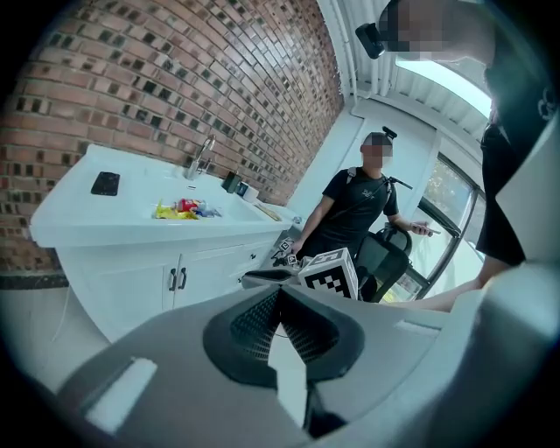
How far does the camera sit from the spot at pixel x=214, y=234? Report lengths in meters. About 0.370 meters
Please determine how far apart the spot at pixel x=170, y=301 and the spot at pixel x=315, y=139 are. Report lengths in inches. About 74.9 inches
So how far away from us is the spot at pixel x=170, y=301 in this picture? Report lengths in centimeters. About 40.9 centimeters
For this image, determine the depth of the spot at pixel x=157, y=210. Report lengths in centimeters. About 40.9 centimeters
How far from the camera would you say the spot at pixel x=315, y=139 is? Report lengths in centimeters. About 142.8 centimeters
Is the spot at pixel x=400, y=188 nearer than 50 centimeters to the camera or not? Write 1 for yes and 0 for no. 0
